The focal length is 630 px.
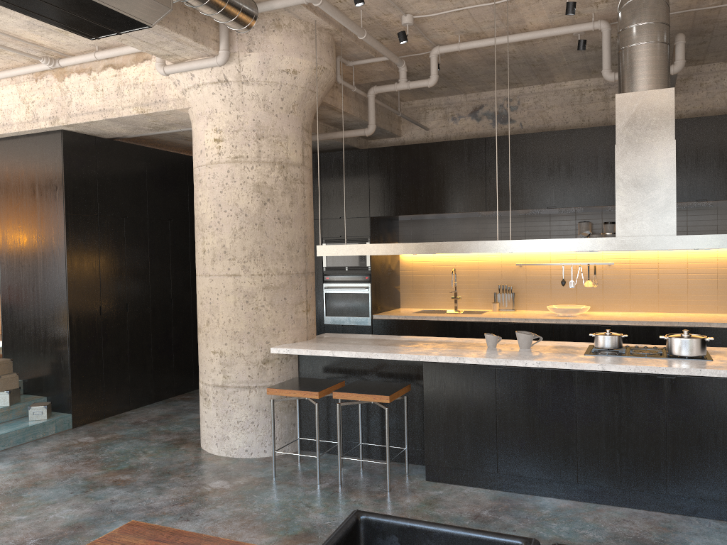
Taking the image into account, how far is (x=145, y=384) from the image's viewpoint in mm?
7309

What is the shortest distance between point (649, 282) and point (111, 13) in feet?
21.1

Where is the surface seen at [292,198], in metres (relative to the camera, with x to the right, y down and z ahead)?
(-0.61, -0.64, 5.46)

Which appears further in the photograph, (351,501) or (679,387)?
(351,501)

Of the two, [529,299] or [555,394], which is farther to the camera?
[529,299]

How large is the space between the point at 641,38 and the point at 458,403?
283cm

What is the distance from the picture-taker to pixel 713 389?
154 inches

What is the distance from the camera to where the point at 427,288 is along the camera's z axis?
860cm

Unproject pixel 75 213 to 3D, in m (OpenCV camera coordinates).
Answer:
(-2.94, -0.60, 6.43)

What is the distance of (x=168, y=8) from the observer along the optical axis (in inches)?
140

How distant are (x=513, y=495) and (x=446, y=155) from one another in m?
4.18

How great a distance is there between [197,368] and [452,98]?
489 centimetres

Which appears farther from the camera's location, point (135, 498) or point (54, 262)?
point (54, 262)

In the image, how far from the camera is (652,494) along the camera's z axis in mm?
4089

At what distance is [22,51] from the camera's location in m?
5.64

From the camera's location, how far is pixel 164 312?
761 centimetres

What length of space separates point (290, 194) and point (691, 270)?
4843 millimetres

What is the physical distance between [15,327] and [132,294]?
1.21 metres

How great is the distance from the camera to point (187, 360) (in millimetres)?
7985

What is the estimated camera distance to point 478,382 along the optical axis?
451 centimetres

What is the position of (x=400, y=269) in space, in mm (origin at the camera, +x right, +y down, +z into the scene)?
(508, -44, 8751)

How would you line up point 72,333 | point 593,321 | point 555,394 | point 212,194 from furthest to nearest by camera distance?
point 593,321 → point 72,333 → point 212,194 → point 555,394

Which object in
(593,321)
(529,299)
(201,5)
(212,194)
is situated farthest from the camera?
(529,299)
